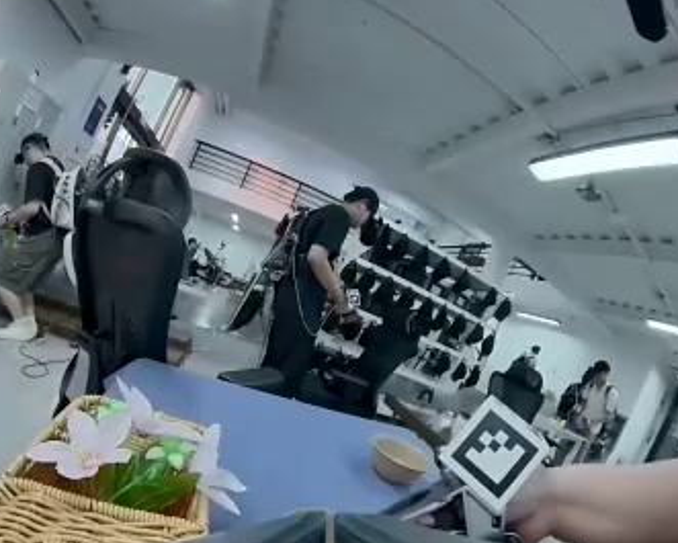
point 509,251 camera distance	3.9 m
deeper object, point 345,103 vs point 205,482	Point 345,103
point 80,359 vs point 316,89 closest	Point 80,359
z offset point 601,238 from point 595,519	2.9 m
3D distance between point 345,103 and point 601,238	3.1 m
